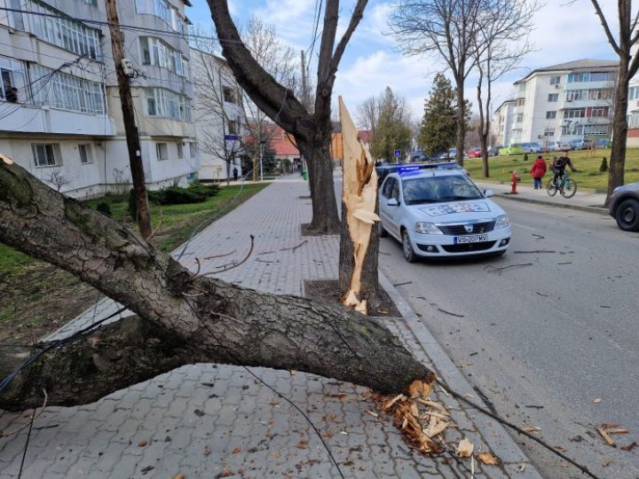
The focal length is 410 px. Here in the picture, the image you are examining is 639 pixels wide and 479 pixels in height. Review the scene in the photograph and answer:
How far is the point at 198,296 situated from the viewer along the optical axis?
8.84ft

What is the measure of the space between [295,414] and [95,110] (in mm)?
26133

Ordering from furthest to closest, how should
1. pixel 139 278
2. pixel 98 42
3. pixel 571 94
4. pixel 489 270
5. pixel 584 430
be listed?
pixel 571 94 → pixel 98 42 → pixel 489 270 → pixel 584 430 → pixel 139 278

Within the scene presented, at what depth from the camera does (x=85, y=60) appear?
23.2 m

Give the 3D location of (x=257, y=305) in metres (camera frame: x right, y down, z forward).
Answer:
(-0.43, 0.46, 2.86)

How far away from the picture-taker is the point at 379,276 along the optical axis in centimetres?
704

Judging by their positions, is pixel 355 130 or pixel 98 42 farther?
pixel 98 42

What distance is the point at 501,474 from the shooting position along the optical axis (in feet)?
8.13

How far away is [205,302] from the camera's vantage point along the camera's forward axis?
8.87 feet

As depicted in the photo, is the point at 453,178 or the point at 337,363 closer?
the point at 337,363

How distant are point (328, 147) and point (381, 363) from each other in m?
7.65

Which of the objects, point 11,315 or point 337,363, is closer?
point 337,363

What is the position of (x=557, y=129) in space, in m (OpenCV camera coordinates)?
(44.18, -20.32, 76.25)

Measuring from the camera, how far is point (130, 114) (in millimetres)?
10133

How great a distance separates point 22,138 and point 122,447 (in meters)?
21.0

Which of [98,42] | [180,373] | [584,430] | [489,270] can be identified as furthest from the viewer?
[98,42]

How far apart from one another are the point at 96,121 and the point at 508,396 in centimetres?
2637

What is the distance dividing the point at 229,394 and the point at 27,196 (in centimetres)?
212

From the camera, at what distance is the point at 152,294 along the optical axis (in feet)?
8.25

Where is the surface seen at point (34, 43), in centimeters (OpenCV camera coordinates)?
(-1283, -880, 1848)

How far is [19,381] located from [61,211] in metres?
1.32

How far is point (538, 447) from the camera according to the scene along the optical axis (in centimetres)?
278

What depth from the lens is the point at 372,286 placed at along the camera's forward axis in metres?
5.23
